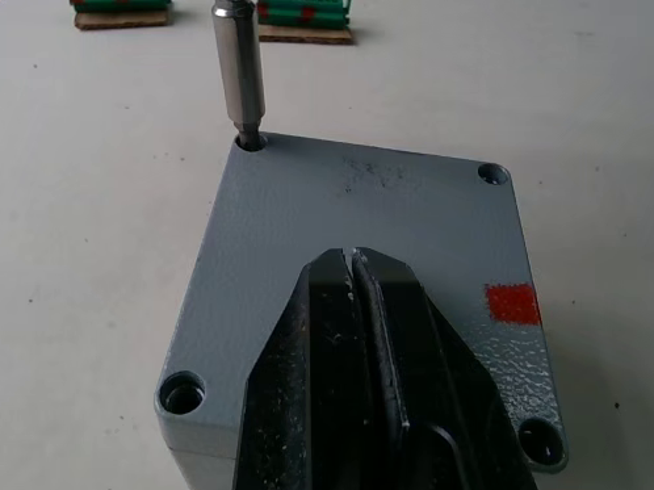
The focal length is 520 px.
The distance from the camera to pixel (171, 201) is 187mm.
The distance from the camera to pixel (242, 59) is 111mm.
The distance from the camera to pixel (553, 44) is 283mm.
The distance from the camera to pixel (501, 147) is 226mm.
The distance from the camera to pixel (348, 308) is 78mm.
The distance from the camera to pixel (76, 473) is 131mm.
